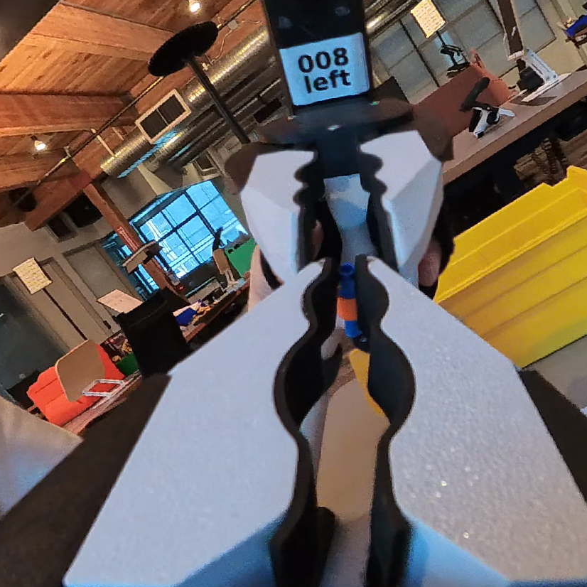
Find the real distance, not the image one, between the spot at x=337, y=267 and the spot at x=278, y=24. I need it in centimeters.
16.4 centimeters
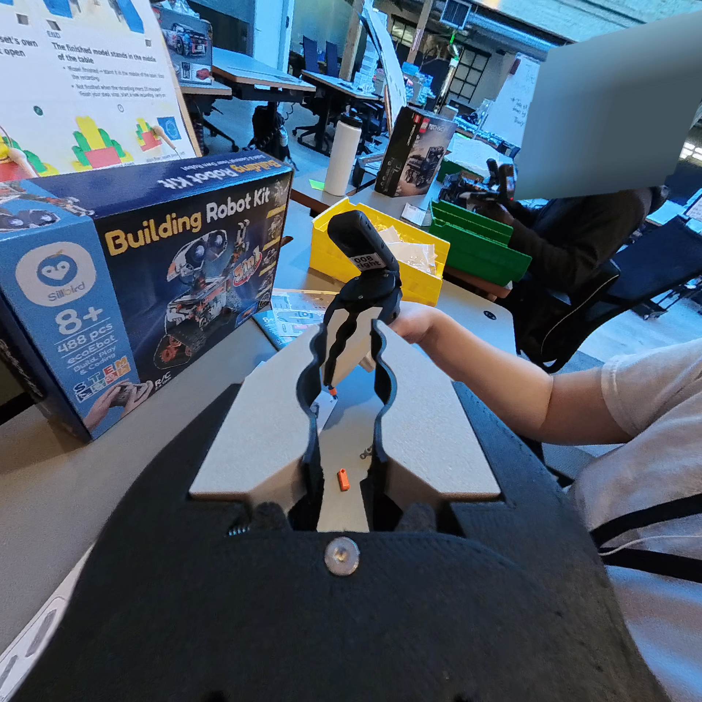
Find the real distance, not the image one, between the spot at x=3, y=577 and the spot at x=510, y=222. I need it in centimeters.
122.4 centimeters
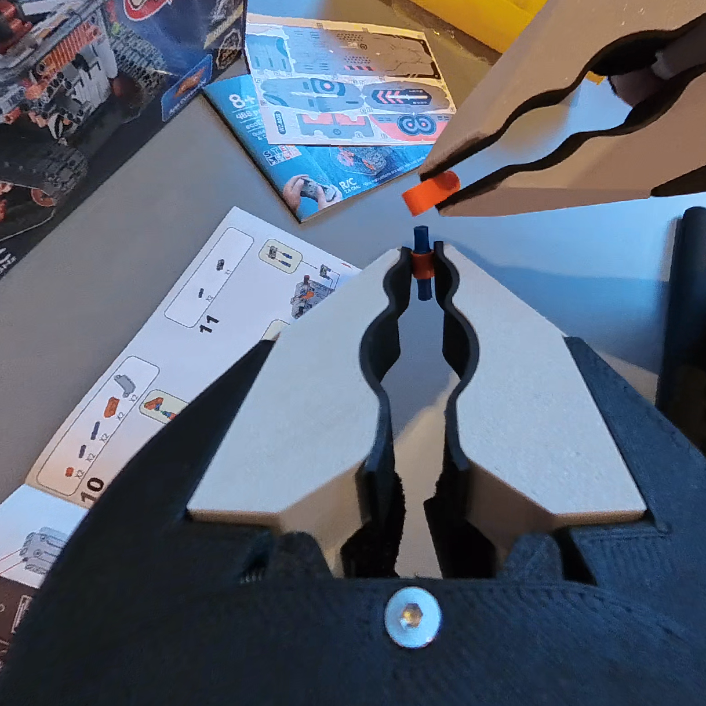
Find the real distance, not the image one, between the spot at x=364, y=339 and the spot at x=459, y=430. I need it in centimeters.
2.9 centimeters
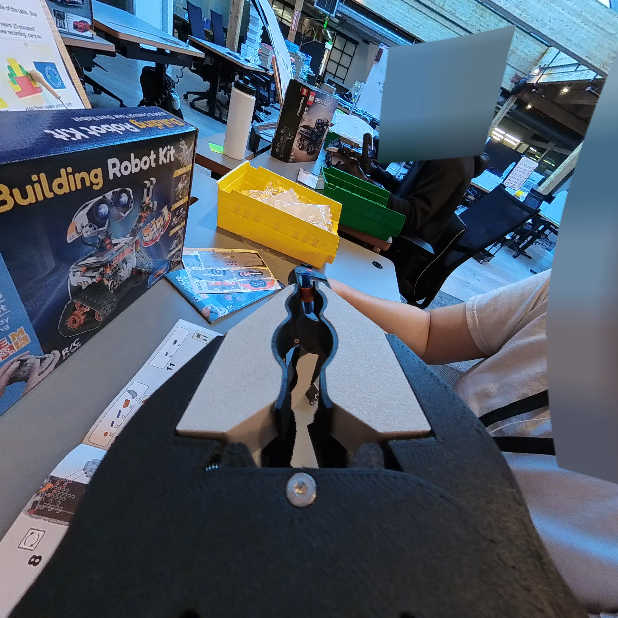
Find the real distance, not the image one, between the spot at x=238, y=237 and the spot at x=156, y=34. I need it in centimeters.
280.2 centimeters
